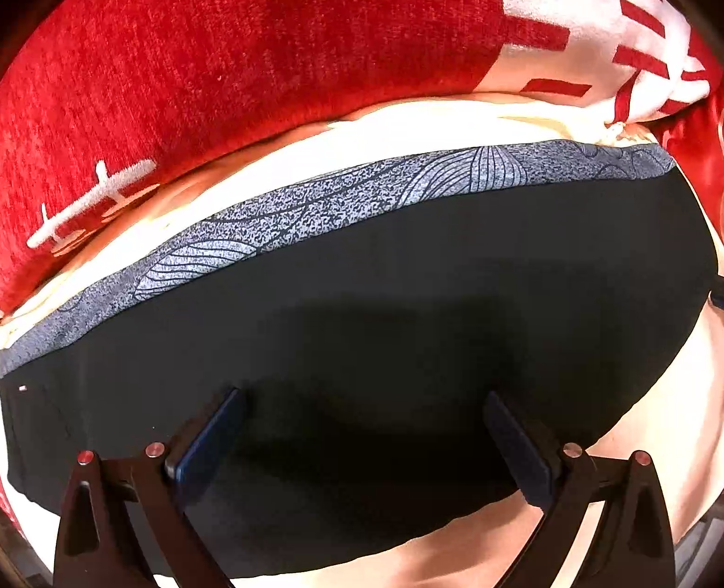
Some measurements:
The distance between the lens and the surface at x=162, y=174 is 5.6 inches.
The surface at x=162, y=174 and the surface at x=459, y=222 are 7.2 inches apart.
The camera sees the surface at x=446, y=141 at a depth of 6.0 inches.
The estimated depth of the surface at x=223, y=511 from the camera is 3.7 inches.
